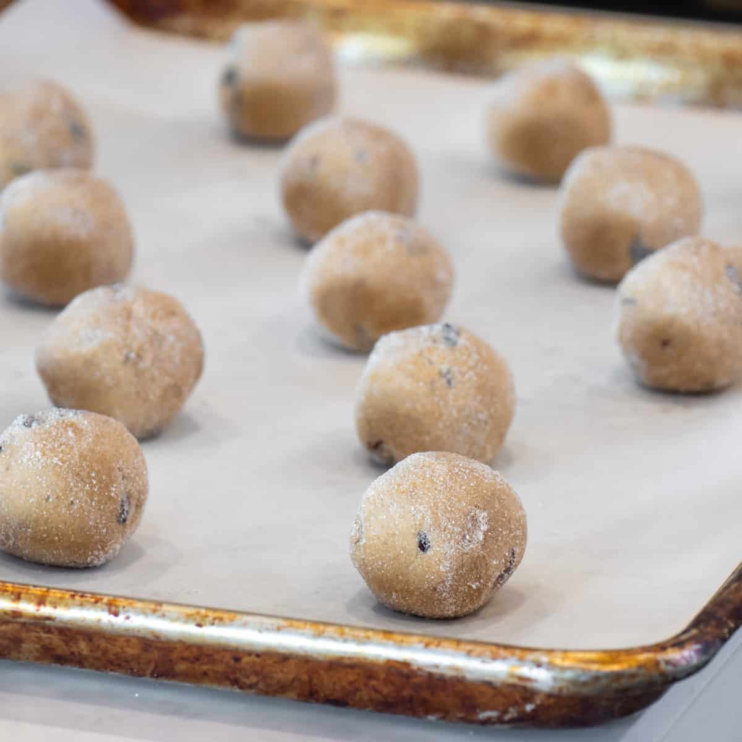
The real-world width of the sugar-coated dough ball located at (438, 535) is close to 3.8cm.
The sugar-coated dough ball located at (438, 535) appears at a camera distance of 46.6cm.
